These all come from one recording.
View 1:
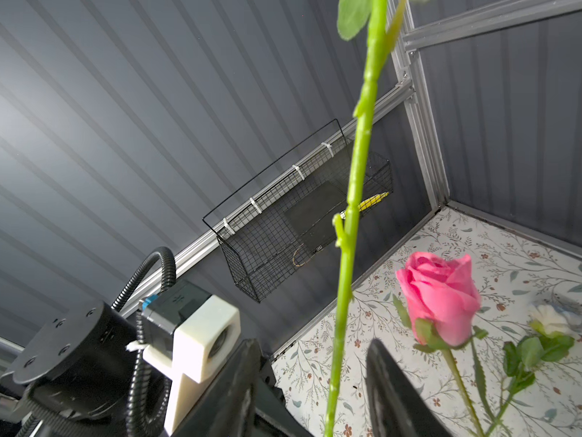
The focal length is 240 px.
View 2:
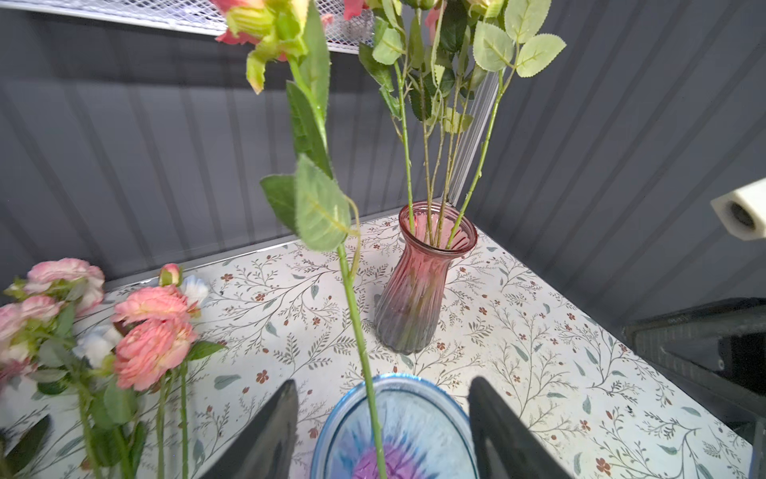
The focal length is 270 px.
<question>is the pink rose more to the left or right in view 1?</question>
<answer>Right.</answer>
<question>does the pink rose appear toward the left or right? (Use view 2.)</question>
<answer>Left.</answer>
